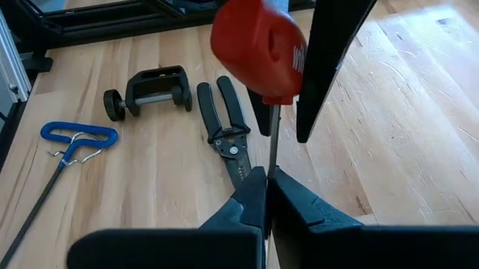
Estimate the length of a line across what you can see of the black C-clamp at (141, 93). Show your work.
Actual span ≈ 10.2 cm
Edge pixels: (103, 99), (190, 87)
Span in the image = √((190 − 103)² + (99 − 87)²) = 88 px
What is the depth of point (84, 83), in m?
0.353
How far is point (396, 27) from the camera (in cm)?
37.9
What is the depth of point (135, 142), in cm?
29.7
